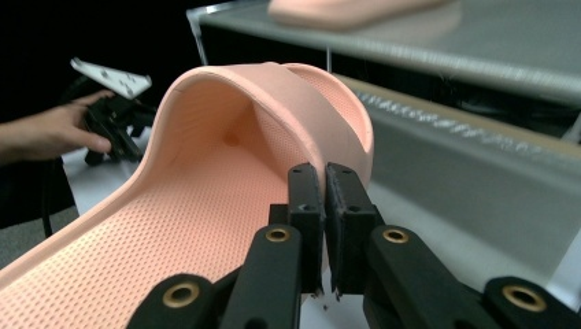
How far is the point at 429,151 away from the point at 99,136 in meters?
0.438

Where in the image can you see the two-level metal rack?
(480, 67)

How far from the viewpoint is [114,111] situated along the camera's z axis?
0.411m

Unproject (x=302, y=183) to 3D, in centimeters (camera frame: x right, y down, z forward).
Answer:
(0.4, 0.6, 9.1)

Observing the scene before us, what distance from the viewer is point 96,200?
40.0 cm

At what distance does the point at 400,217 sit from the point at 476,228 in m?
0.072

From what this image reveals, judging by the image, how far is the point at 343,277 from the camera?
0.253 ft

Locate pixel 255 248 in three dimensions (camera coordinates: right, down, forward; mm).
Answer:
(-7, 18, 64)

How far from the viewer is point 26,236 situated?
1.195m

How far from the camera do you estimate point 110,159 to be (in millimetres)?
478

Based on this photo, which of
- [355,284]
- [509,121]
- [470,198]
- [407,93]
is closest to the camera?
[355,284]

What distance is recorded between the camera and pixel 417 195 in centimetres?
34.2

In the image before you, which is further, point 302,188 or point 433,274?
point 302,188

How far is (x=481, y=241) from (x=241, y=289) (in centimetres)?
30.5

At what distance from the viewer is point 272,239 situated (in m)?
0.069

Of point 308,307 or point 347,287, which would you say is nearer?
point 347,287

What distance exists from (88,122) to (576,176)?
60.0 cm

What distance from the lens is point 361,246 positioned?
0.245 ft
